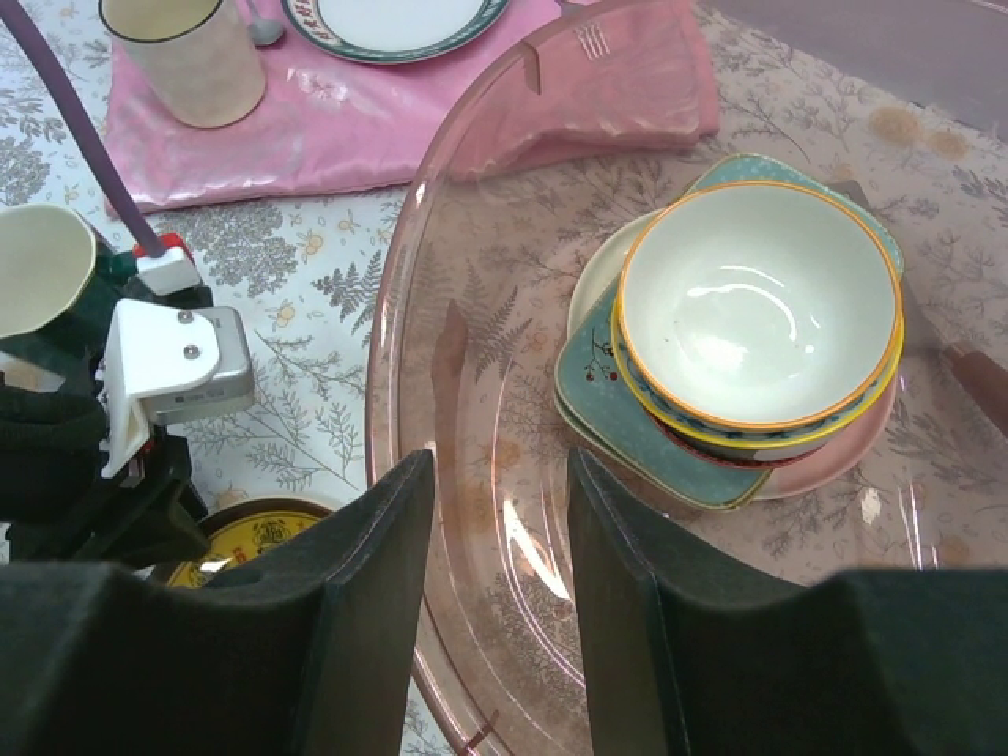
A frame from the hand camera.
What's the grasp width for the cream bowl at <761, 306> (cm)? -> It measures about 11.2 cm.
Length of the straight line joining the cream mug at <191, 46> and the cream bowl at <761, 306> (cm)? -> approx 41.2 cm
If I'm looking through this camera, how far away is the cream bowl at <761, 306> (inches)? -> Estimated at 10.5 in.
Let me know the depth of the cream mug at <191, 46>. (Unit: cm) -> 42.0 cm from the camera.
